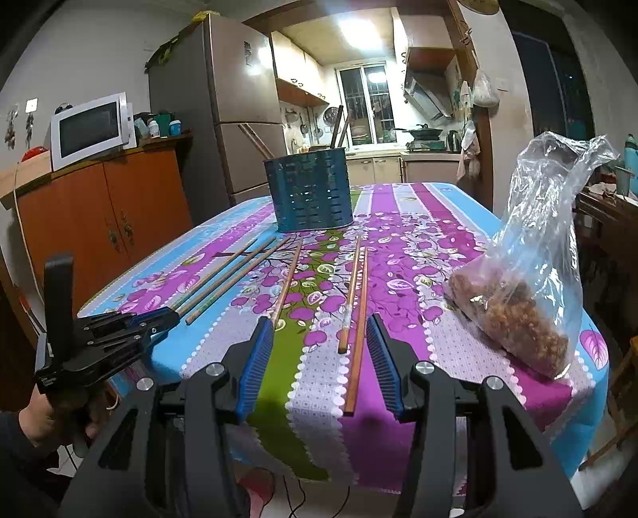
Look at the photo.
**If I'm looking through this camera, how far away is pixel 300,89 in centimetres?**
The depth is 214.9 centimetres.

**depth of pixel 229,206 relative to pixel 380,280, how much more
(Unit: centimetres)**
Roughly 82.5 centimetres farther from the camera.

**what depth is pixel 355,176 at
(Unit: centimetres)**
About 308.5 centimetres from the camera.

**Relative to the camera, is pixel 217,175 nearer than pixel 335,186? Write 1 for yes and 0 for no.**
0

